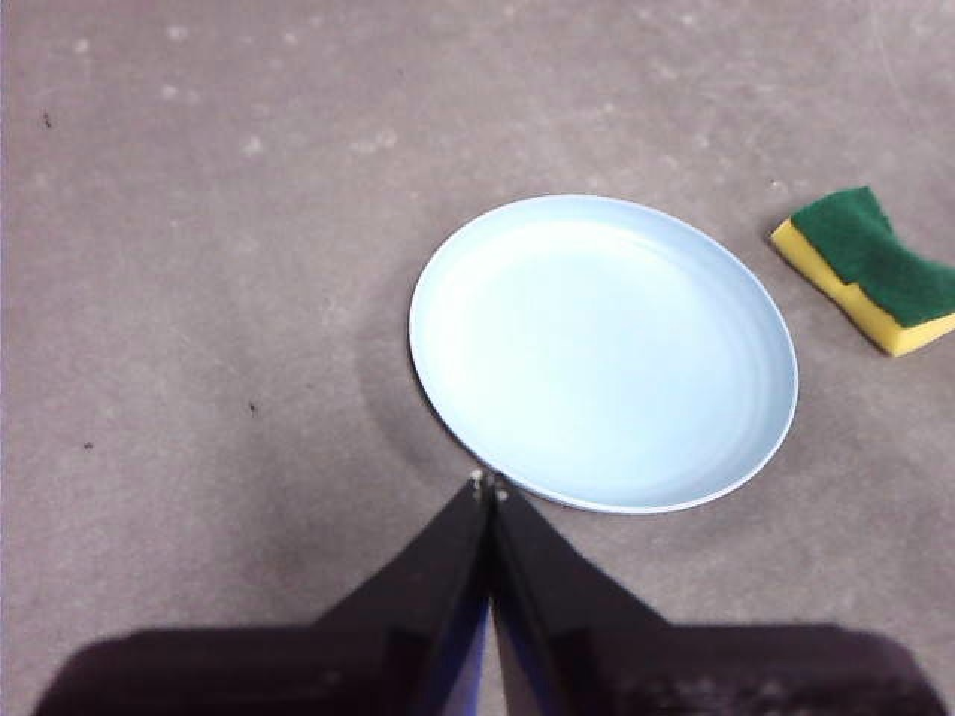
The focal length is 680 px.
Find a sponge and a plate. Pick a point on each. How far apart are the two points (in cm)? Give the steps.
Sponge: at (840, 242), depth ≈ 40.8 cm
Plate: at (599, 349), depth ≈ 37.2 cm
Difference across the image ≈ 16.4 cm
Depth difference = 40.8 − 37.2 = 3.6 cm
Distance = √(difference across the image² + depth difference²) = √(16.4² + 3.6²) = 16.8 cm
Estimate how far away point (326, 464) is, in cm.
32.2
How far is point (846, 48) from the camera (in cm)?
60.0
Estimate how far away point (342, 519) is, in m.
0.308
